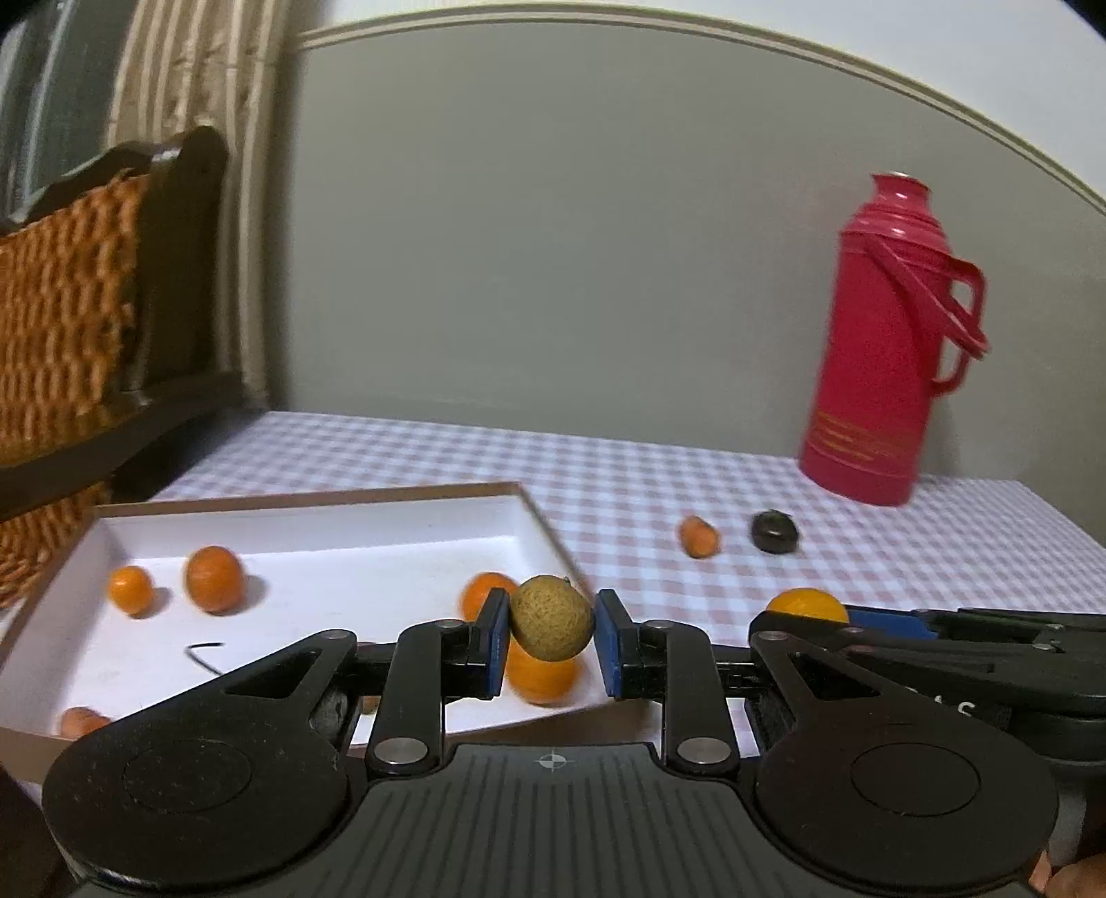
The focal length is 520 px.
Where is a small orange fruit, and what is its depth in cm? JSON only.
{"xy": [696, 537], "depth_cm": 37.5}
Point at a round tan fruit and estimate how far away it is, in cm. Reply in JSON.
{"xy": [551, 615], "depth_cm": 13.4}
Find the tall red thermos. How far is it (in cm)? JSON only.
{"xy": [892, 338], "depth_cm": 43.0}
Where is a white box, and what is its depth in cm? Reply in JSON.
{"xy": [332, 546], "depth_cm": 34.0}
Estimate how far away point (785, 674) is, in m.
0.079
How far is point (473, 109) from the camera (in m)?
0.508
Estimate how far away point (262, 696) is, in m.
0.075
